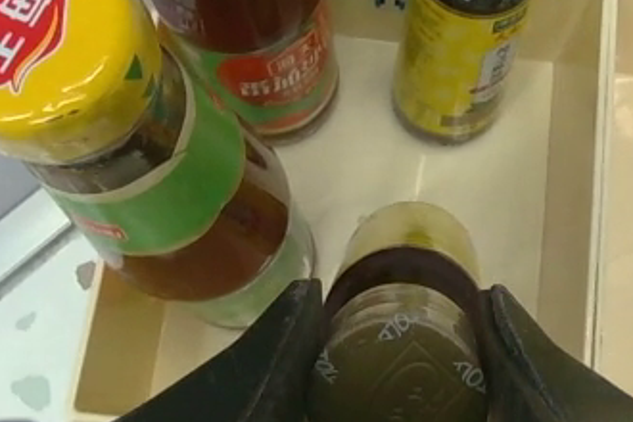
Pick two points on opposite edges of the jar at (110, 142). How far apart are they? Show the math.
Physical span ≈ 3.3 cm
Endpoints: (54, 199), (183, 70)
Span in pixels = sqrt((183 - 54)^2 + (199 - 70)^2) = 182 px
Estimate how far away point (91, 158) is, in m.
0.121
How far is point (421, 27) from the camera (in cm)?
23.1
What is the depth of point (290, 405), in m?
0.101
